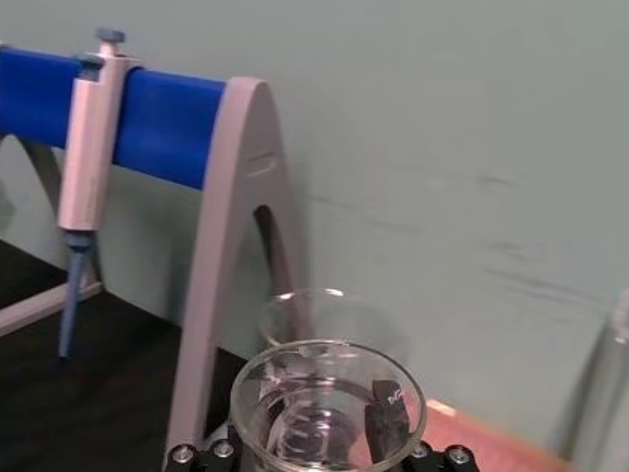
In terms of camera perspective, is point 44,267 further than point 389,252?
Yes

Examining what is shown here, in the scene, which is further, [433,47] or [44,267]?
[44,267]

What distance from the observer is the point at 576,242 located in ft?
1.171

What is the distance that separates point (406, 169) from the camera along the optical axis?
1.326 feet

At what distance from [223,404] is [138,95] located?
257 millimetres

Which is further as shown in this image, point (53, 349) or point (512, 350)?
point (53, 349)

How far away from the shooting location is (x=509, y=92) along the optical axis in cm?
35.1

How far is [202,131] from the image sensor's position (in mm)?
366

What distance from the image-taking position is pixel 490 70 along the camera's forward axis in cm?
35.3

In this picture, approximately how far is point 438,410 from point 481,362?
46mm

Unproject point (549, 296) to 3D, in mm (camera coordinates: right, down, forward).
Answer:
(146, 37, 377)

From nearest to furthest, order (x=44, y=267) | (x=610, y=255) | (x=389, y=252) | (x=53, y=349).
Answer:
(x=610, y=255), (x=389, y=252), (x=53, y=349), (x=44, y=267)

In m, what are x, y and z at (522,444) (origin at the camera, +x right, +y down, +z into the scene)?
(0.135, 0.135, 0.395)

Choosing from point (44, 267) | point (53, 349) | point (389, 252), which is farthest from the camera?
point (44, 267)

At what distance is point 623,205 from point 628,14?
0.102 metres

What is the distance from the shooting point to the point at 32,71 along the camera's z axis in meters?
0.451

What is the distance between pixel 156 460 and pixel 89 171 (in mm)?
212

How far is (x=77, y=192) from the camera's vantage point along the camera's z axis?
39.0 centimetres

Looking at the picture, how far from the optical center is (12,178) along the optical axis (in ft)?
2.314

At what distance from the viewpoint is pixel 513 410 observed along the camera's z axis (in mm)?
414

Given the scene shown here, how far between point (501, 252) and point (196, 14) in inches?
11.62

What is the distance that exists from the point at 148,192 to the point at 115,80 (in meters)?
0.196

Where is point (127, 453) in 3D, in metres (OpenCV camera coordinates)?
(-0.137, 0.159, 0.432)
